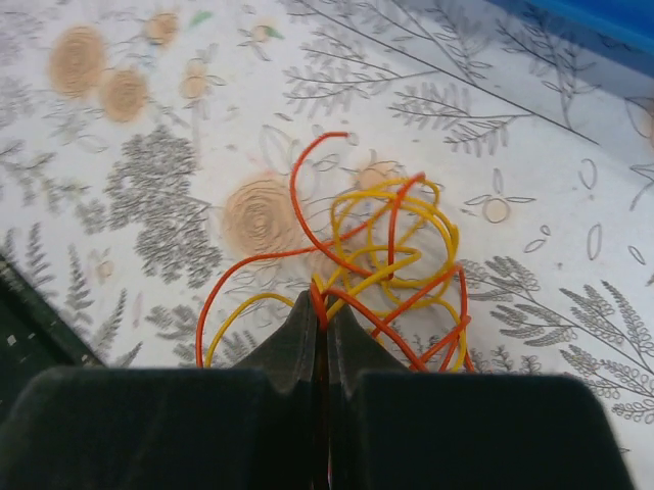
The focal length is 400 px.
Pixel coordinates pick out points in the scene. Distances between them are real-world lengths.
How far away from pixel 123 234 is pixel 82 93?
0.084 meters

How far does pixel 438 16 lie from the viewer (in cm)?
16.2

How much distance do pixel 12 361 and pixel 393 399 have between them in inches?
10.88

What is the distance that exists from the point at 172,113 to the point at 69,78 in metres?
0.074

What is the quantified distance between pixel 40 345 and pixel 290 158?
18.1 centimetres

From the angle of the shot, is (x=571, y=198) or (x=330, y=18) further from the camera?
(x=330, y=18)

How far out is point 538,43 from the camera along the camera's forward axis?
15.0cm

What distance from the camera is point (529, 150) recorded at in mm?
150

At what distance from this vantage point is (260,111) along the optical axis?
0.603 ft

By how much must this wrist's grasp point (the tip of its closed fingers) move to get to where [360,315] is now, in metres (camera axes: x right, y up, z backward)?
(0.015, -0.008, -0.014)

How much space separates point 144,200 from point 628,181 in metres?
0.207

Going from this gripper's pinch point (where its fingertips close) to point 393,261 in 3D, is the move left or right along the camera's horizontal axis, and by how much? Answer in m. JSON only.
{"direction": "right", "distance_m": 0.028}

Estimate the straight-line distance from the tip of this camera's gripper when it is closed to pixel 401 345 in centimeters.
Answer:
3.4

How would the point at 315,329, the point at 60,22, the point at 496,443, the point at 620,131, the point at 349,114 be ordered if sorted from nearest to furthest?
the point at 496,443, the point at 315,329, the point at 620,131, the point at 349,114, the point at 60,22

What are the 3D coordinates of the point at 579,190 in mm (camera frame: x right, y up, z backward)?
(91, 21, -144)

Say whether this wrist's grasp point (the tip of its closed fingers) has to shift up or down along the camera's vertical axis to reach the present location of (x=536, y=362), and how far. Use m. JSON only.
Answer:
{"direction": "down", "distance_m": 0.022}

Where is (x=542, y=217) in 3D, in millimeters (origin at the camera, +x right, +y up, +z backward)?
(79, 12, -147)

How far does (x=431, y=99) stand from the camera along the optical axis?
161 mm

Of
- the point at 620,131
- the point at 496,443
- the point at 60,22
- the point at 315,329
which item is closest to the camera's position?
the point at 496,443

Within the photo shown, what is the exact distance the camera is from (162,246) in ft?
0.643

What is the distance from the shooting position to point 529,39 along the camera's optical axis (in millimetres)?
151

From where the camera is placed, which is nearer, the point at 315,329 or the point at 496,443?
the point at 496,443

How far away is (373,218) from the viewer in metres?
0.166

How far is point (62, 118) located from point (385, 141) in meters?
0.181

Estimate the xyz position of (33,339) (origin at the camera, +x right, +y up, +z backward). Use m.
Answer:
(-0.168, -0.051, -0.227)

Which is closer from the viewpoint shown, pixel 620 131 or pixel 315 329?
pixel 315 329

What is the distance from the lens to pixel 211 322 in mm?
186
